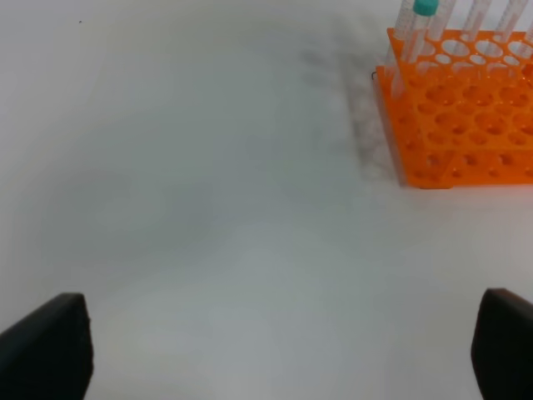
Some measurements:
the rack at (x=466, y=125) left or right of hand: Right.
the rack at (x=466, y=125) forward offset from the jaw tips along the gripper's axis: 0.312 meters.
